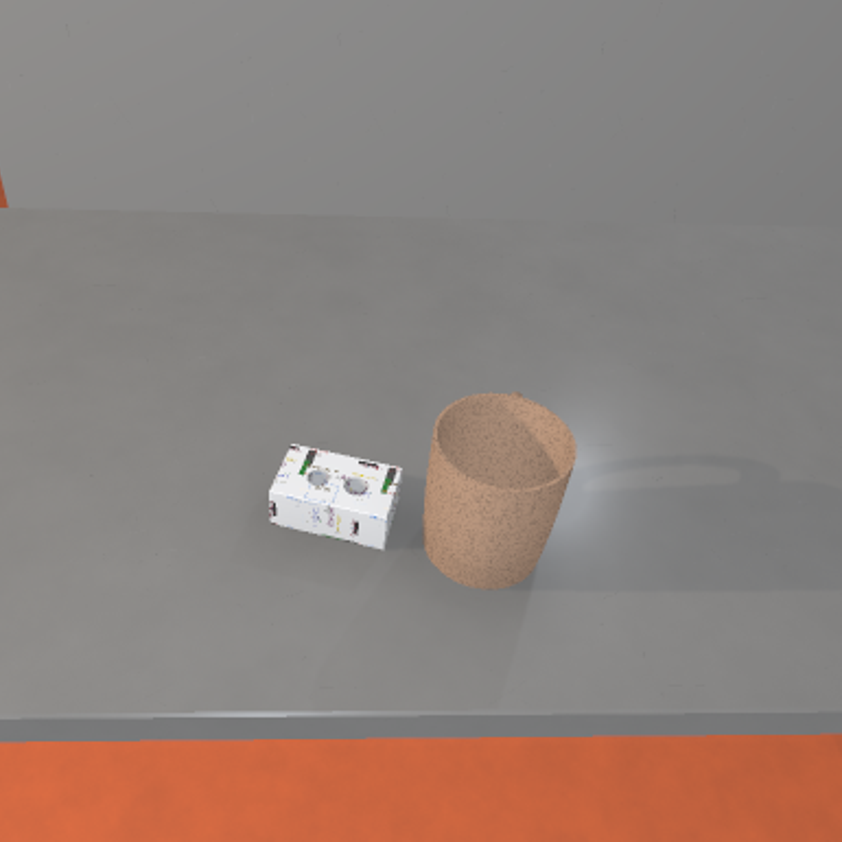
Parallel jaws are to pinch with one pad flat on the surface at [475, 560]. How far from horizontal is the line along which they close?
3°
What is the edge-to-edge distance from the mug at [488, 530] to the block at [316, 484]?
2.0 cm
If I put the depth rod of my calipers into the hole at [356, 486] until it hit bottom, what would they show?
1.2 cm
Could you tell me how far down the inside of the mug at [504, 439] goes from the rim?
9.2 cm
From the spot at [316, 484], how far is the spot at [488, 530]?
13.4 cm
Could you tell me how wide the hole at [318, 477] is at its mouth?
1.5 cm
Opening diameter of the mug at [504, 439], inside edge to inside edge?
8.1 cm
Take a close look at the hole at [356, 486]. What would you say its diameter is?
1.6 cm
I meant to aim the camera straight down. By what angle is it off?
48°
